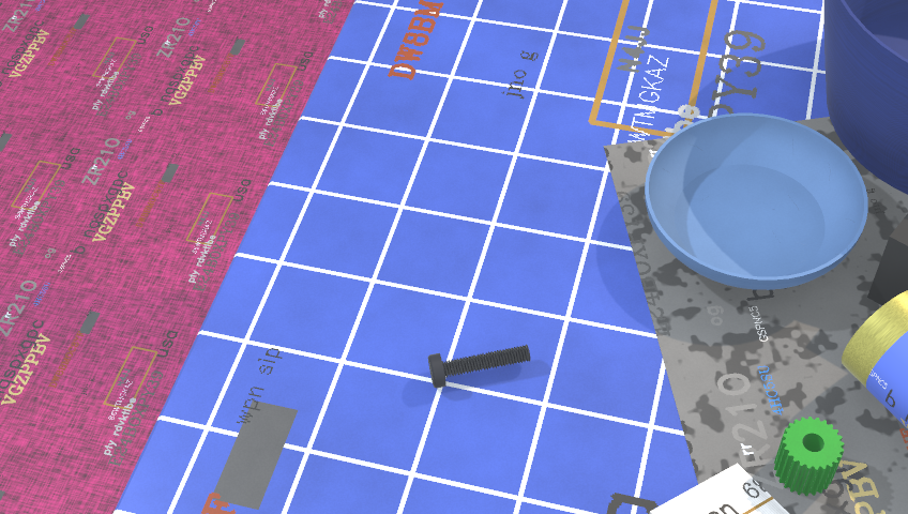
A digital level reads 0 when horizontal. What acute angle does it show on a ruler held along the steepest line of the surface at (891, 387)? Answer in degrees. Approx. 75°.
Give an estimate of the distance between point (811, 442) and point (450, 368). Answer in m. Approx. 0.16 meters.
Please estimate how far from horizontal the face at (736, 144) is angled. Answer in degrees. Approx. 45°.
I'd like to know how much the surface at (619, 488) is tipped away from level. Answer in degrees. Approx. 0°.
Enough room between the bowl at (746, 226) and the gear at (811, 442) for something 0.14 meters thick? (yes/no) No.
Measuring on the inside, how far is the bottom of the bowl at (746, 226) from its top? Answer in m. Approx. 0.02 meters.
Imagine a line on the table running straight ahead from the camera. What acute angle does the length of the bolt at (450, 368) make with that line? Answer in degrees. Approx. 82°.
